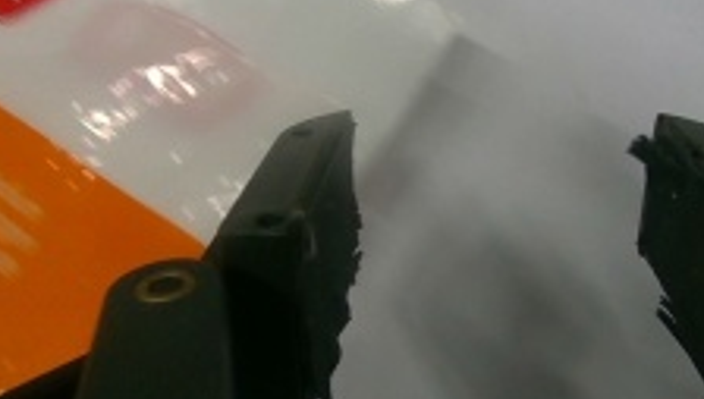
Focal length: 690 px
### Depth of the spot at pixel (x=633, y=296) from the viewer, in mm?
118

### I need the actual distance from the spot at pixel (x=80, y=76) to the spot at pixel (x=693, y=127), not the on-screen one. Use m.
0.117

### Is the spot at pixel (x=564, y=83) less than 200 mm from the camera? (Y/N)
Y

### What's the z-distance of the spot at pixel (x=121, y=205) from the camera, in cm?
12.3

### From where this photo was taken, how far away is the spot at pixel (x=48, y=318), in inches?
4.3

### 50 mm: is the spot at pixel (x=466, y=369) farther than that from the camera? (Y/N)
Y

